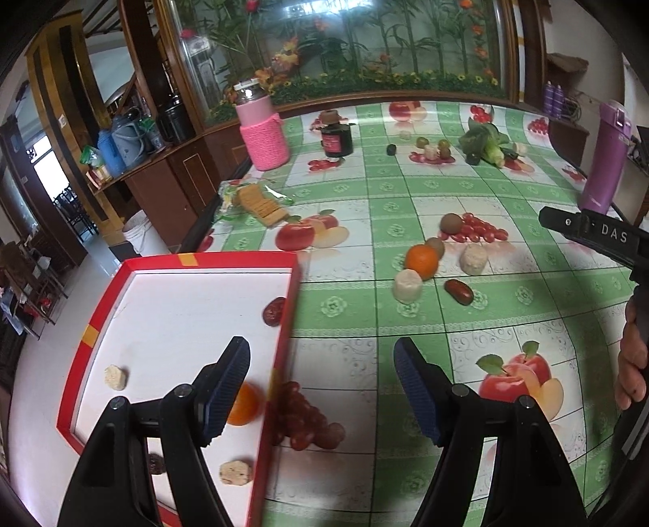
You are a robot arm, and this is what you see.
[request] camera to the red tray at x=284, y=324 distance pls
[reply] Roughly 19.1 cm.
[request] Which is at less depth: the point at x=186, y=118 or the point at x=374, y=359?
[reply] Should be the point at x=374, y=359.
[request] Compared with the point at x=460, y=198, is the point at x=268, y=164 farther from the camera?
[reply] Yes.
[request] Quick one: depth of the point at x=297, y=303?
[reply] 23.5 cm from the camera.
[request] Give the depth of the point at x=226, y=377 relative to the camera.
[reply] It's 8.3 cm away.
